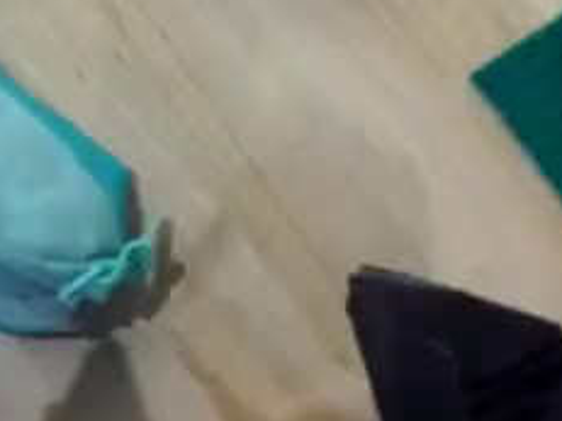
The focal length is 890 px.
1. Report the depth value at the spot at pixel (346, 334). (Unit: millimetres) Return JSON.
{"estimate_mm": 324}
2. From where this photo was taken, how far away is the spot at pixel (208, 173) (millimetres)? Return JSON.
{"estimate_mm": 336}
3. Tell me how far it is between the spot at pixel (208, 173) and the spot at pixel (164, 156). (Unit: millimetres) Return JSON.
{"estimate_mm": 18}
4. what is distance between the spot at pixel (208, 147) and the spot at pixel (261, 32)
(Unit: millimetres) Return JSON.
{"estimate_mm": 49}
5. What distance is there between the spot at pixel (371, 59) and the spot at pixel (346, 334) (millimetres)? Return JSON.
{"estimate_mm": 103}
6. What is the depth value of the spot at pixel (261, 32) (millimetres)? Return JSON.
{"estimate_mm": 347}
